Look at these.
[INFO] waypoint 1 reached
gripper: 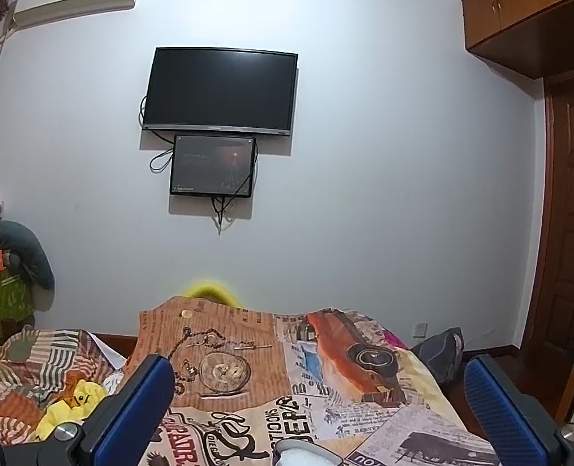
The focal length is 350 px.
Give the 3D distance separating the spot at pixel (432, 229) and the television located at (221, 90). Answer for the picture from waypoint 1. 4 feet or so.
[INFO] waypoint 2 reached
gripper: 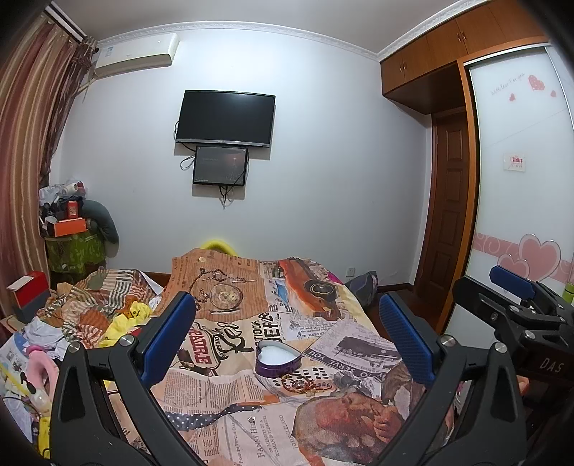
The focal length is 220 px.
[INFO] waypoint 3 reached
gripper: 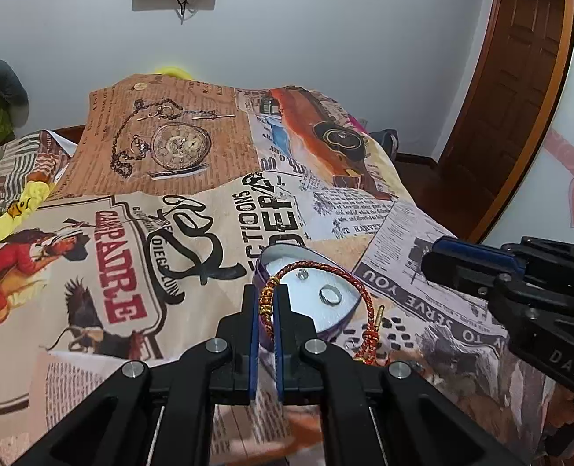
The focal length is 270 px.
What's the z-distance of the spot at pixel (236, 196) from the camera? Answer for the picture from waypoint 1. Depth: 5 feet.
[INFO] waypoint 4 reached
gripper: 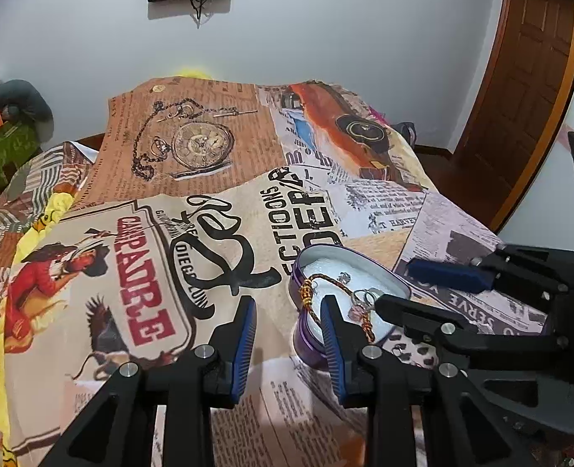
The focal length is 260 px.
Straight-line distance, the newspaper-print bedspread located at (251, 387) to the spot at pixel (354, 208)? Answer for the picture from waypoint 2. Best guess: 6 feet.
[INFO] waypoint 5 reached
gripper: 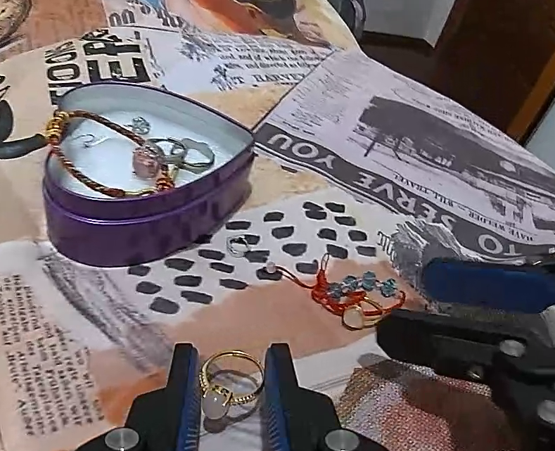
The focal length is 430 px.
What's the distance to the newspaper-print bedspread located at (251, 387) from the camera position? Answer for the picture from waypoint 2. Roughly 1 foot from the viewpoint.
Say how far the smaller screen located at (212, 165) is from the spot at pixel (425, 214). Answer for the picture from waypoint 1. Roughly 4 feet in a straight line.
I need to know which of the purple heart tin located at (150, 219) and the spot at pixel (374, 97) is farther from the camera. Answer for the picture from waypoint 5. That would be the spot at pixel (374, 97).
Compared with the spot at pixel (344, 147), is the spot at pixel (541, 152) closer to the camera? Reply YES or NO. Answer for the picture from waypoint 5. NO
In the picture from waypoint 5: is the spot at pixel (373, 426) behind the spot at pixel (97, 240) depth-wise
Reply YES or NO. NO
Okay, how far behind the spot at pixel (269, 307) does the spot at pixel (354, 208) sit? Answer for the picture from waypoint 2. The spot at pixel (354, 208) is 4 feet farther back.
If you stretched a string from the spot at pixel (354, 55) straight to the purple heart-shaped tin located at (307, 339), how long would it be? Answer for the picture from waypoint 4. ~5 feet
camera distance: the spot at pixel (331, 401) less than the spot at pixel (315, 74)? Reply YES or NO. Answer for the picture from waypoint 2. YES
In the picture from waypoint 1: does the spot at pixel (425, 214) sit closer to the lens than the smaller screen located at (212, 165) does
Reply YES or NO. NO
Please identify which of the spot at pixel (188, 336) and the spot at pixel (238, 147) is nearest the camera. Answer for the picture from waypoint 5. The closer one is the spot at pixel (188, 336).
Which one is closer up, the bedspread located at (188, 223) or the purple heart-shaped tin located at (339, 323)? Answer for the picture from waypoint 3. The purple heart-shaped tin is closer to the camera.
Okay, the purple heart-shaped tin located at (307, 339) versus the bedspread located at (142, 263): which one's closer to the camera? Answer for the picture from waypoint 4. The purple heart-shaped tin, I think.
